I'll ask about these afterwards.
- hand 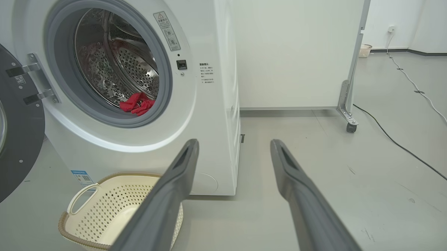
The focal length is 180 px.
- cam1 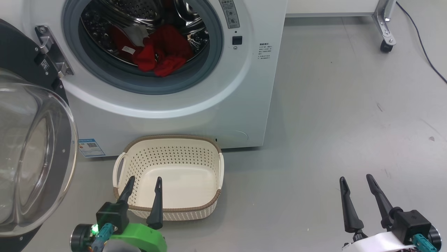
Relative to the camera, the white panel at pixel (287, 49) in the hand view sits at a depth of 872 millimetres.
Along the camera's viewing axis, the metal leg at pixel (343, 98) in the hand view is 952 millimetres out.
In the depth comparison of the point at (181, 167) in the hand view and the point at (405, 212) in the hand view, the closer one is the point at (181, 167) in the hand view.
